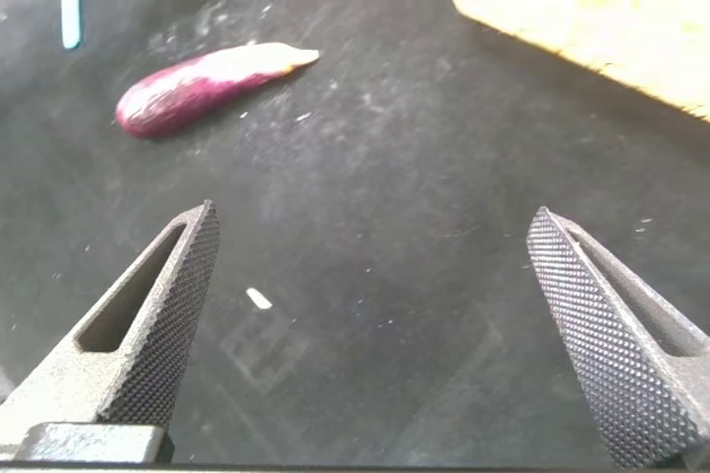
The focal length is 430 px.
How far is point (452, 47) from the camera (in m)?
0.328
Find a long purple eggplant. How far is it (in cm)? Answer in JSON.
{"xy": [165, 103], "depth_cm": 34.5}
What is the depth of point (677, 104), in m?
0.270
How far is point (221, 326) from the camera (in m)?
0.309
